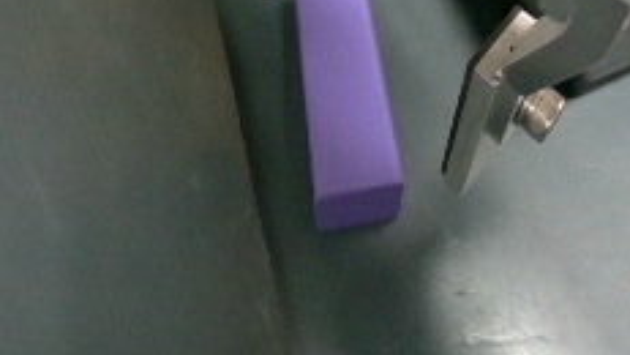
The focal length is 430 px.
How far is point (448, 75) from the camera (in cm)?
19.7
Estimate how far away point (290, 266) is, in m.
0.159
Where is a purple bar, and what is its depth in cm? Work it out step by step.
Position in the image: (355, 157)
Endpoints: (306, 91), (382, 83)
Apparent span = sqrt((382 - 306)**2 + (91 - 83)**2) = 76 px
True span ~ 3.0 cm
Distance from the camera = focal length * true span / apparent span = 430 * 3.0 / 76 = 17.0 cm
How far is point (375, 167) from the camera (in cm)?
15.3
